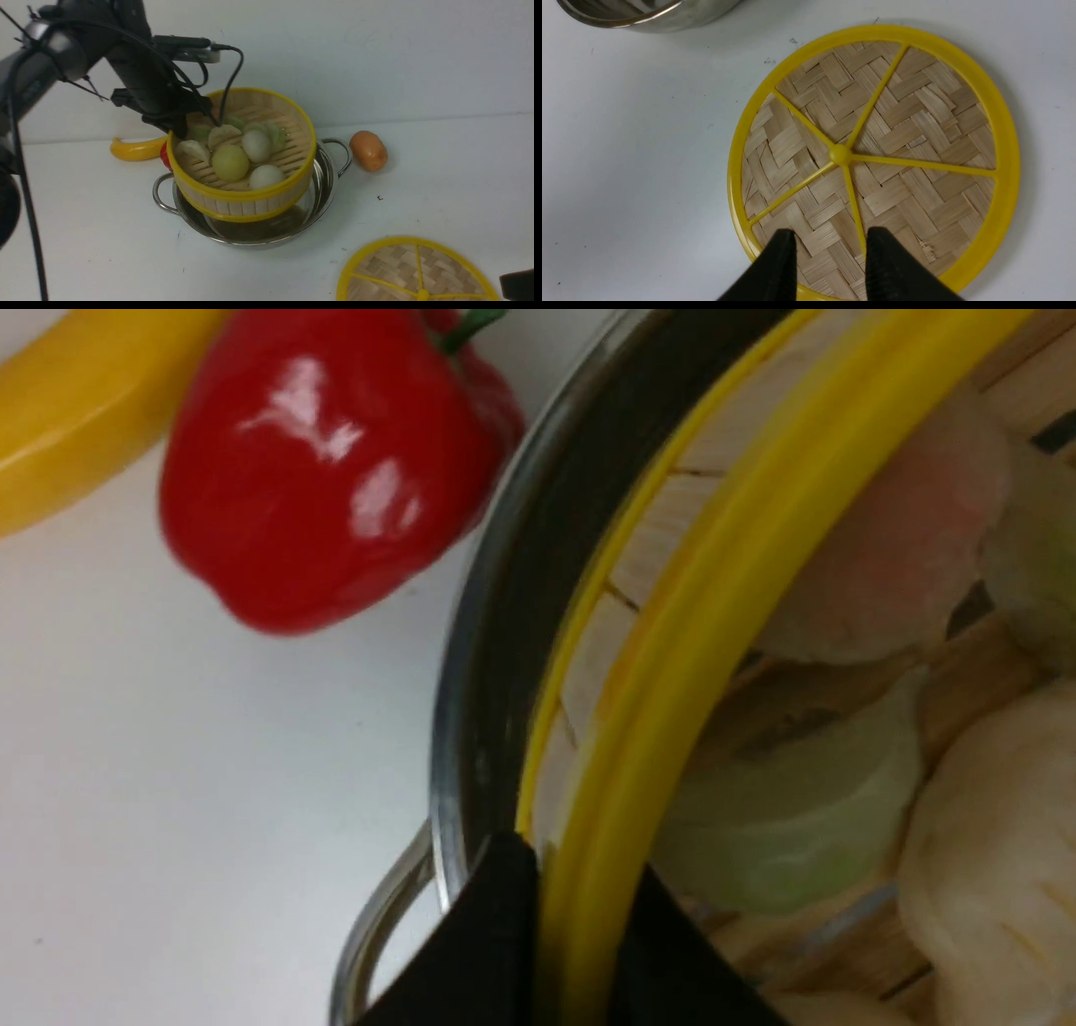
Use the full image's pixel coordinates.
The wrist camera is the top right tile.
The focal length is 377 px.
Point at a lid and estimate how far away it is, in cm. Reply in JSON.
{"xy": [909, 137], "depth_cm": 26.7}
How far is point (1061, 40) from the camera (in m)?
0.259
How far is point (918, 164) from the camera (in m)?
0.262
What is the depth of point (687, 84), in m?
0.378
